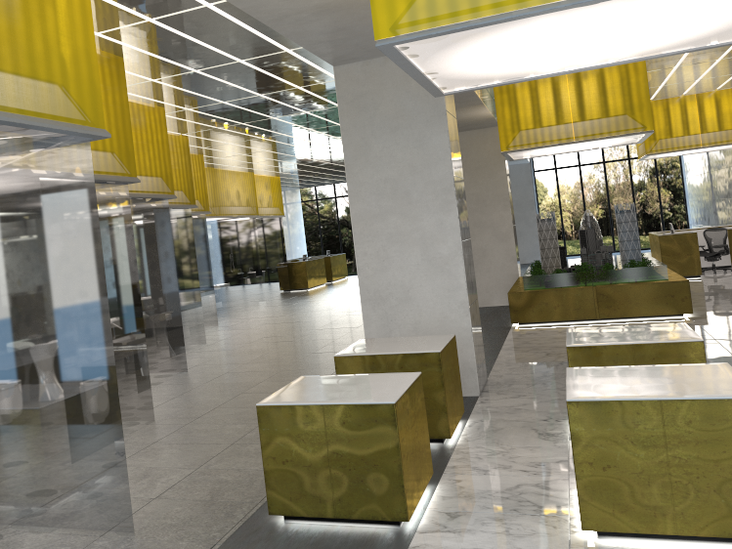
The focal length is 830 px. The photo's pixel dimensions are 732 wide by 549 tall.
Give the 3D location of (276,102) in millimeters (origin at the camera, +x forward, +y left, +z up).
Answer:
(19550, 2030, 4018)

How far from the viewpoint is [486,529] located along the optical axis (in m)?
7.81

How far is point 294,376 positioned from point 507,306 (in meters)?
11.7

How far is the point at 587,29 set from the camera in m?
7.75

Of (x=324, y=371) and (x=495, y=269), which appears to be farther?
(x=495, y=269)

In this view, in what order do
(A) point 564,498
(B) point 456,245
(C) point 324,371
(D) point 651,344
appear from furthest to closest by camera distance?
(C) point 324,371
(B) point 456,245
(D) point 651,344
(A) point 564,498

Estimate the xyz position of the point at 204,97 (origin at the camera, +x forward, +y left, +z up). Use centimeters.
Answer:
(1752, 333, 379)

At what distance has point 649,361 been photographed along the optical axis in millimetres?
10187

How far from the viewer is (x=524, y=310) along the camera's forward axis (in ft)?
70.9

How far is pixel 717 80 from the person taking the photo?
27.8 meters

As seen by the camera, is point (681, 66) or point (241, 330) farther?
point (241, 330)

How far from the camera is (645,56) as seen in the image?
9.68 meters

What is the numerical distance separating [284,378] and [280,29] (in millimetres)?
7714

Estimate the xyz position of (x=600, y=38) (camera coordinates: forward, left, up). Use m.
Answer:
(8.26, -2.01, 2.12)

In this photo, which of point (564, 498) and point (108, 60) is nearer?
point (564, 498)

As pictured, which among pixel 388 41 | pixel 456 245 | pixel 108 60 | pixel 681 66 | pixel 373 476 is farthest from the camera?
pixel 681 66

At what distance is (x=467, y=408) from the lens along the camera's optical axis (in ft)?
42.0

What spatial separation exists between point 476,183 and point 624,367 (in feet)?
61.7

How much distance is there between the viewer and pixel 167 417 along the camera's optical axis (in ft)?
43.7

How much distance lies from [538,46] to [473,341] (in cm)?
627

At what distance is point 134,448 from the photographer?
11299mm

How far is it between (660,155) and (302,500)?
2737 cm

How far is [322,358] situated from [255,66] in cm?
664
